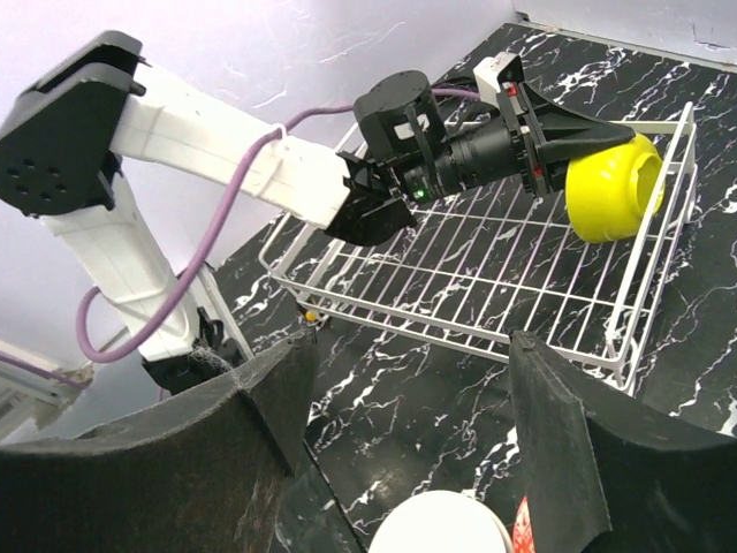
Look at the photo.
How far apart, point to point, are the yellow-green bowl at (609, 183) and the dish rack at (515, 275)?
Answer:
About 18.6 centimeters, straight-line.
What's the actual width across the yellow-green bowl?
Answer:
It's about 8.5 centimeters across.
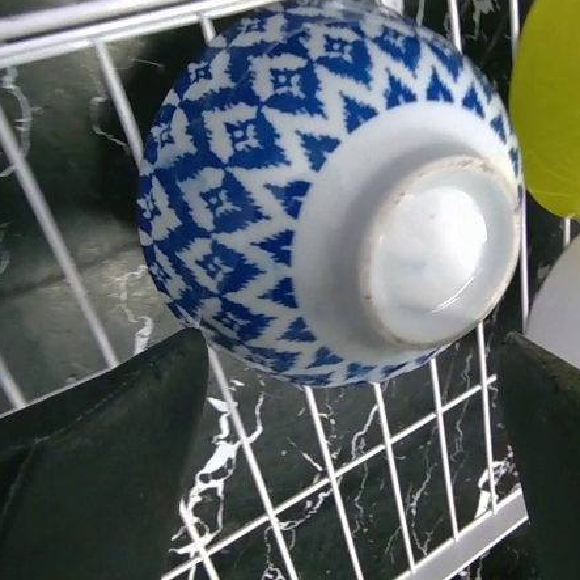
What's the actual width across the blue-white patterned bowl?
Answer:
It's about 9.3 centimeters across.
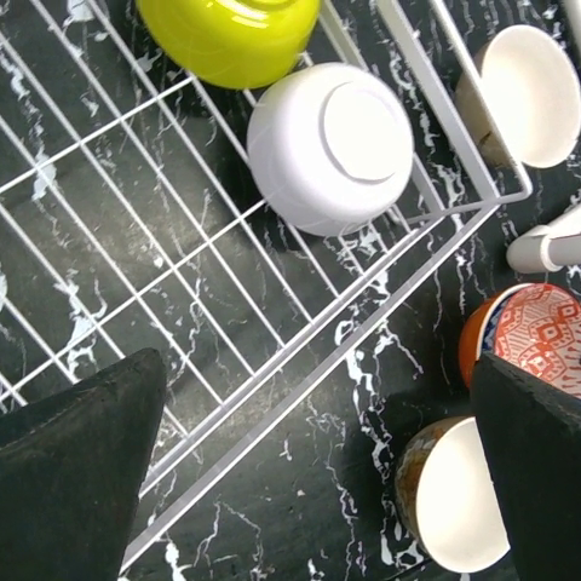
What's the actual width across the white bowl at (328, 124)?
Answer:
It's about 10.0 centimeters across.
